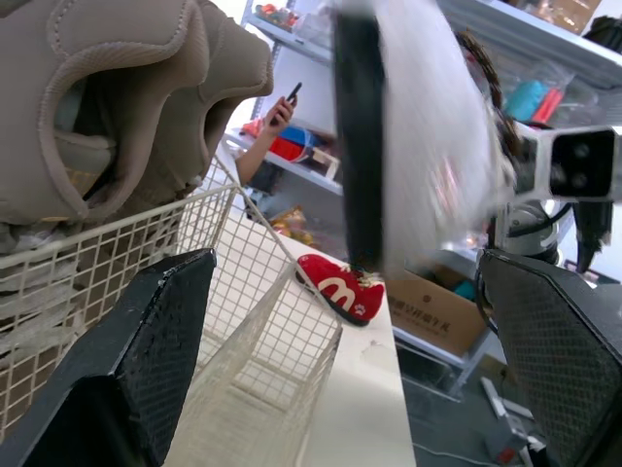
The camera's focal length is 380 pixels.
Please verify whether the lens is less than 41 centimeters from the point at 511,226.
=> Yes
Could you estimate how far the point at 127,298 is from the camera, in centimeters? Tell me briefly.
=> The point at 127,298 is at a depth of 6.8 centimeters.
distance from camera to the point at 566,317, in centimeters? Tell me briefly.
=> From where the picture was taken, the point at 566,317 is about 6.7 centimeters away.
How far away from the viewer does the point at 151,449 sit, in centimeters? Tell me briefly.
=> Measured from the camera, the point at 151,449 is 6.4 centimeters away.
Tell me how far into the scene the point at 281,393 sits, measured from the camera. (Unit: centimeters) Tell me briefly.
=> The distance between the lens and the point at 281,393 is 39.6 centimeters.
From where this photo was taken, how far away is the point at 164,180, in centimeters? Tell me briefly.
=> In camera coordinates, the point at 164,180 has a depth of 23.1 centimeters.
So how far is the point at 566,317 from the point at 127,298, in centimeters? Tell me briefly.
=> The estimated distance from the point at 127,298 to the point at 566,317 is 7.8 centimeters.
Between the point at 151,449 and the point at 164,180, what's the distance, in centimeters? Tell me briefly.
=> The Euclidean distance from the point at 151,449 to the point at 164,180 measures 19.0 centimeters.
